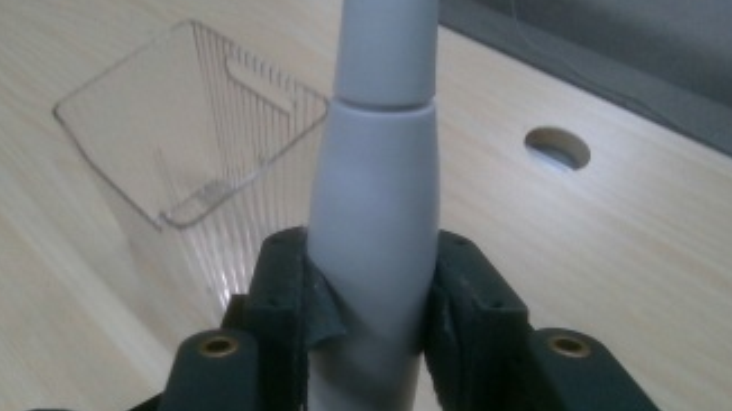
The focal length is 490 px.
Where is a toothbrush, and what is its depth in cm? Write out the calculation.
Location: (373, 214)
Opposite edges: (308, 232), (436, 234)
Span in the image = sqrt((436 - 308)**2 + (234 - 232)**2) = 128 px
True span ~ 2.3 cm
Distance = focal length * true span / span in the image = 490 * 2.3 / 128 = 8.8 cm
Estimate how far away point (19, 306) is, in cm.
28.8
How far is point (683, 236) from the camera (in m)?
0.329
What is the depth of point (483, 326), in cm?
7.4
